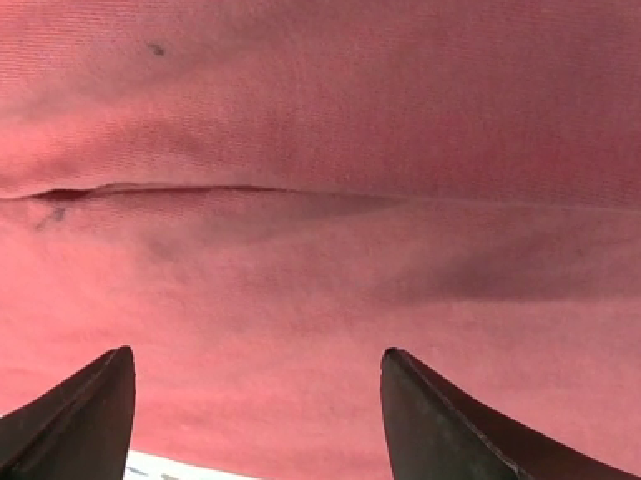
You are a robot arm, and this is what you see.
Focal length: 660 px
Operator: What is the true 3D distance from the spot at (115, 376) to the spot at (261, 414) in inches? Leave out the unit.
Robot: 4.2
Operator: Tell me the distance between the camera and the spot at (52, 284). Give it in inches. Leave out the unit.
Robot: 7.8
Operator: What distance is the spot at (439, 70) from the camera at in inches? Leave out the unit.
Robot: 4.7
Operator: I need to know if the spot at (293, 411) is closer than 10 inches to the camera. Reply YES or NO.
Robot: YES
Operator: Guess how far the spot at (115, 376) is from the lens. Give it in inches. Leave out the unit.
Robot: 4.9
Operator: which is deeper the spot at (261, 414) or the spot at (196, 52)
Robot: spot at (261, 414)
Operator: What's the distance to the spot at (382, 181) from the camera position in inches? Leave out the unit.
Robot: 5.4
